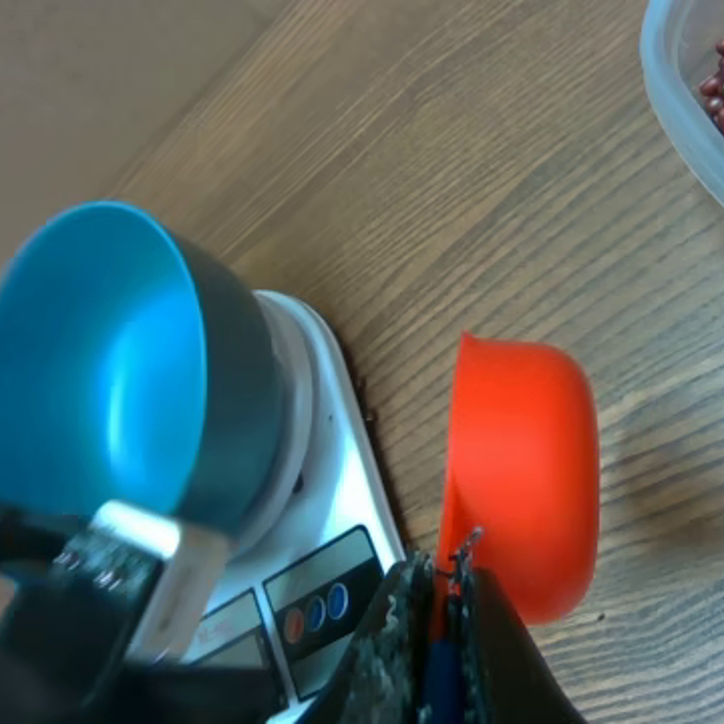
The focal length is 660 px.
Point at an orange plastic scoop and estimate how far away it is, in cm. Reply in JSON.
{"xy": [525, 429], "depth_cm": 12.1}
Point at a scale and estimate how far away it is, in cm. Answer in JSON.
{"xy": [318, 544], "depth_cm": 29.3}
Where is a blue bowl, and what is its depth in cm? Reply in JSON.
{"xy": [123, 395], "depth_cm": 35.5}
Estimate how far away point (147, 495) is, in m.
0.339
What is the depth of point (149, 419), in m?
0.352
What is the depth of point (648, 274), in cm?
26.1
